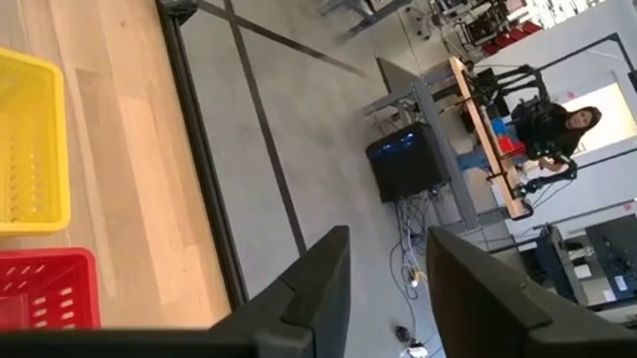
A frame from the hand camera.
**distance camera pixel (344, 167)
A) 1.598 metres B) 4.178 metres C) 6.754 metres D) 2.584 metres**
D)

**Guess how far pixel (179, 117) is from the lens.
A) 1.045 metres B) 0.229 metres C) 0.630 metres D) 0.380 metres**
C)

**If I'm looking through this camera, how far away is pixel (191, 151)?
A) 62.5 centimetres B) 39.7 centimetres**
A)

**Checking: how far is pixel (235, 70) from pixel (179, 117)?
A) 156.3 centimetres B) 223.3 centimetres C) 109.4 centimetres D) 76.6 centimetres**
A)

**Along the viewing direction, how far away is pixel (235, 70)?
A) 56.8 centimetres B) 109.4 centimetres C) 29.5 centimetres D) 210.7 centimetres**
D)

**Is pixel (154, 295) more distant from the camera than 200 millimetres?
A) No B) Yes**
B)

